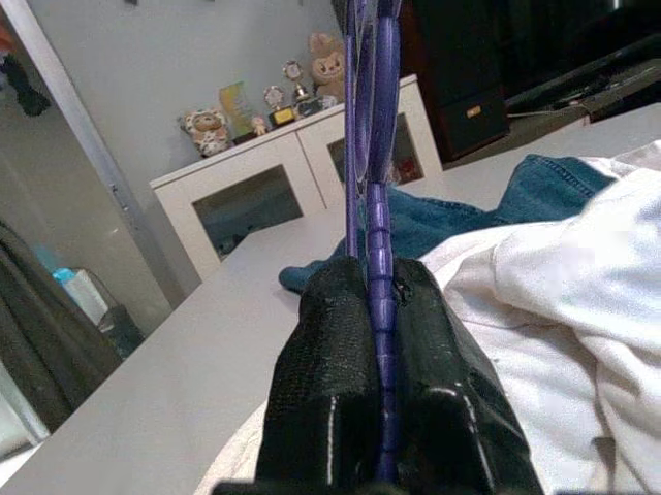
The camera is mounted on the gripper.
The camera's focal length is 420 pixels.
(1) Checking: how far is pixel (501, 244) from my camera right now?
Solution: Roughly 210 mm
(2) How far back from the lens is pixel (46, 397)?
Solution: Roughly 1129 mm
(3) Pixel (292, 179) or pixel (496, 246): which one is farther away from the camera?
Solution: Pixel (292, 179)
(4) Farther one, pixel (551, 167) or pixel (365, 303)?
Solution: Pixel (551, 167)
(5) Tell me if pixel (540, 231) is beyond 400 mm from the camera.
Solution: No
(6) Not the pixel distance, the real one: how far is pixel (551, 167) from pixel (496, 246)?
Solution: Roughly 204 mm
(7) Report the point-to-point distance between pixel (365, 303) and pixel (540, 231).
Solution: Roughly 157 mm
